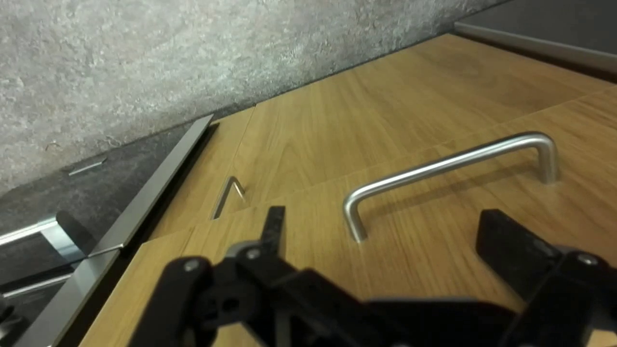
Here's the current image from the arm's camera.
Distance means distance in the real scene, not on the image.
Prompt: what is distance between the spot at (128,259) and the spot at (321,90)
Reply in plain English.
Response: I get 0.491 m.

Prompt: Tell me how far into the scene the spot at (165,51) sits, measured from the camera. Reply in plain English.
Response: 0.881 m from the camera.

Prompt: does the spot at (271,164) sit closer to the lens than the spot at (330,56) does
(yes/no)
Response: yes

Prompt: If you stretched a string from the spot at (493,68) straight to the spot at (271,164), how long would it be? Reply in plain English.
Response: 0.343 m

Prompt: Which of these two is further from the camera: the spot at (493,68), the spot at (167,314)? Reply in plain English.
Response: My answer is the spot at (493,68).

